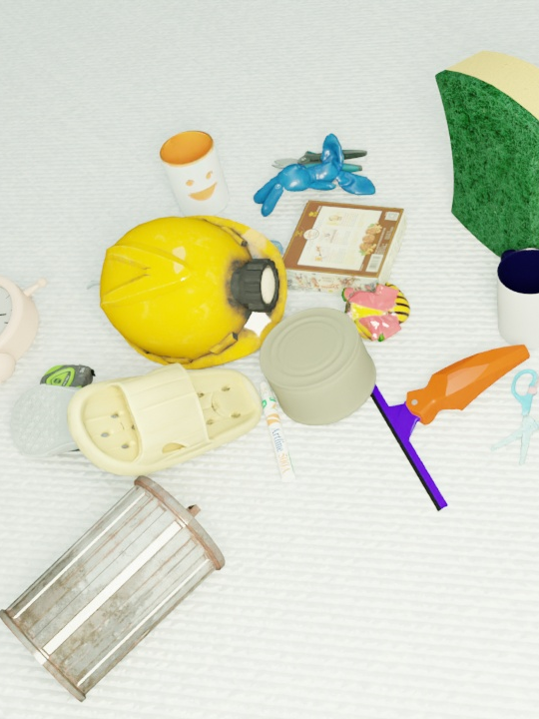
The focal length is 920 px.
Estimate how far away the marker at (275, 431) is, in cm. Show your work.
Edge pixels: (264, 380), (287, 482)
Physical size across the line of sight ≈ 12.5 cm
Size in the image = √((287 - 264)² + (482 - 380)²) = 105 px
Depth = focal length · physical size / size in the image = 920 · 12.5 / 105 = 109.5 cm
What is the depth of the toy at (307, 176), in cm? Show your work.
Edge pixels: (255, 203), (370, 179)
Physical size across the line of sight ≈ 17.4 cm
Size in the image = √((370 - 255)² + (203 - 179)²) = 117 px
Depth = focal length · physical size / size in the image = 920 · 17.4 / 117 = 136.8 cm
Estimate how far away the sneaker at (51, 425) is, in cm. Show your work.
Edge pixels: (18, 450), (84, 389)
Physical size across the line of sight ≈ 10.9 cm
Size in the image = √((84 - 18)² + (450 - 389)²) = 90 px
Depth = focal length · physical size / size in the image = 920 · 10.9 / 90 = 111.4 cm
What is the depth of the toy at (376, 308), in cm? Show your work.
Edge pixels: (345, 310), (410, 310)
Physical size across the line of sight ≈ 8.3 cm
Size in the image = 410 - 345 = 65 px
Depth = focal length · physical size / size in the image = 920 · 8.3 / 65 = 117.5 cm
